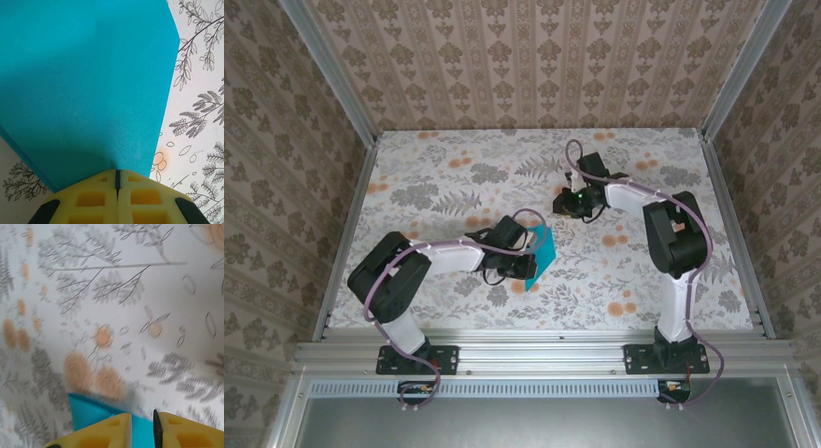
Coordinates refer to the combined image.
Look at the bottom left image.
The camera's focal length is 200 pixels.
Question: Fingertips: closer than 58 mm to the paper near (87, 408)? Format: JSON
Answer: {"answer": false}

